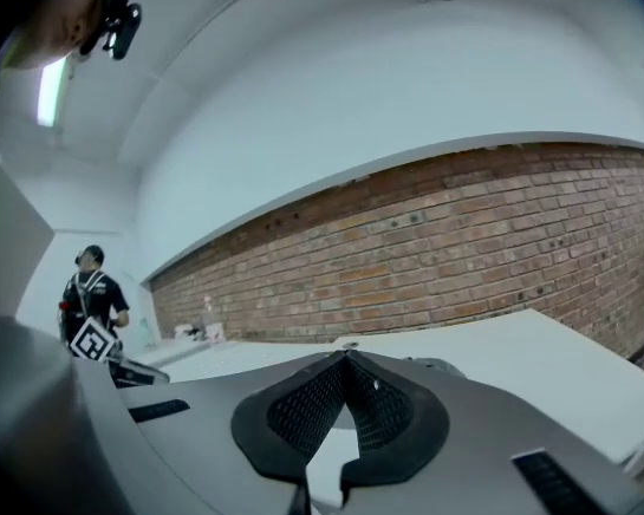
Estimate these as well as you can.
pixel (364,313) depth from viewpoint: 29 inches
pixel (268,200) depth estimate: 32 inches
pixel (314,339) distance from viewpoint: 33 inches
viewer distance to pixel (480,367): 11 inches
pixel (408,158) range from camera: 24 inches
more distant of pixel (490,300) / pixel (208,248): pixel (208,248)
Euclidean pixel (408,158)–pixel (208,248): 54 inches
